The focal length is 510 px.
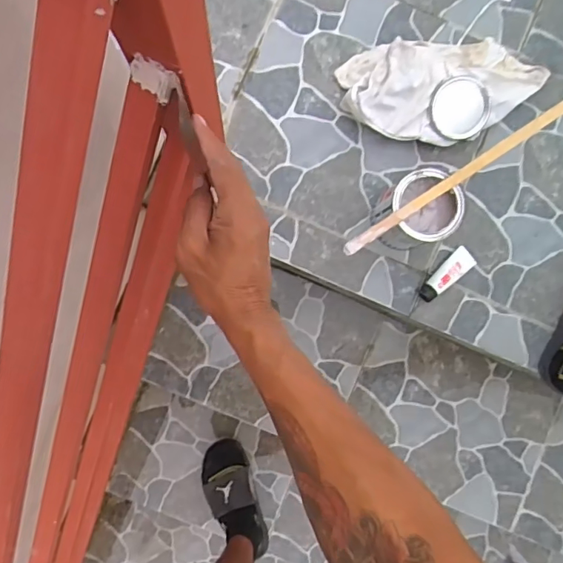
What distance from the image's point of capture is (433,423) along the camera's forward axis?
3.205 feet

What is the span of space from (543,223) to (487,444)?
1.418 ft

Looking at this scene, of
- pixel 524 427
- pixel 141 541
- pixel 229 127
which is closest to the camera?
pixel 229 127

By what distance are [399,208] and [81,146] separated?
1.640ft

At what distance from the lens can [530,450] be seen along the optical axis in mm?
979

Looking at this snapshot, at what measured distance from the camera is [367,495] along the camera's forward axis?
0.318 metres

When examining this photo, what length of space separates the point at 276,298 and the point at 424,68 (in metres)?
0.460

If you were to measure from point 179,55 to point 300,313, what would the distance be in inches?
26.10

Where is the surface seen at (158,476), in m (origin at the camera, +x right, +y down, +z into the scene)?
(-0.270, 0.428, 1.125)

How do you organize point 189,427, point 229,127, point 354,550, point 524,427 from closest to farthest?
point 354,550 → point 229,127 → point 524,427 → point 189,427

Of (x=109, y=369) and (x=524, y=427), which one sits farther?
(x=524, y=427)

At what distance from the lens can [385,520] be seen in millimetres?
308

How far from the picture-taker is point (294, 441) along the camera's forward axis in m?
0.357

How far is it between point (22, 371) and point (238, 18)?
26.67 inches

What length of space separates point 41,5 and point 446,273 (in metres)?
0.684

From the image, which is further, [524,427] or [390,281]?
[524,427]

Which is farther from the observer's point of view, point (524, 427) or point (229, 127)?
point (524, 427)

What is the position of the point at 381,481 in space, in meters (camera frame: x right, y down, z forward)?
(0.062, 0.126, 0.322)

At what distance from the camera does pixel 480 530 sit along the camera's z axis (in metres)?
1.160

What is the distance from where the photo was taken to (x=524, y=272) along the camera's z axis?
2.683 ft

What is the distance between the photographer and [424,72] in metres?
0.770

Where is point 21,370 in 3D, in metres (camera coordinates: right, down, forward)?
(-0.187, 0.064, 0.370)

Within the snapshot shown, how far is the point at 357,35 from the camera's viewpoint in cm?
83.0
